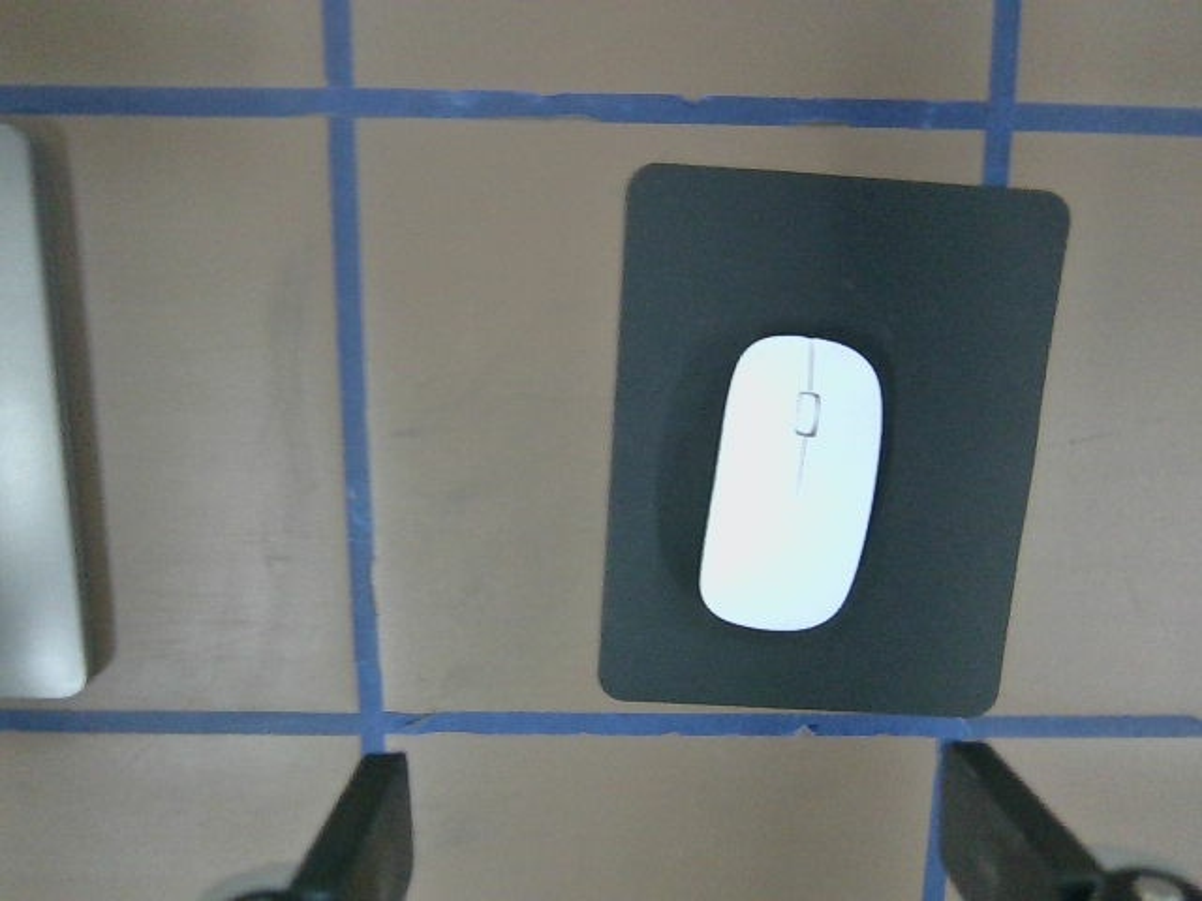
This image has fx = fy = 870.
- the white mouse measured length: 112 mm.
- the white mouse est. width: 59 mm.
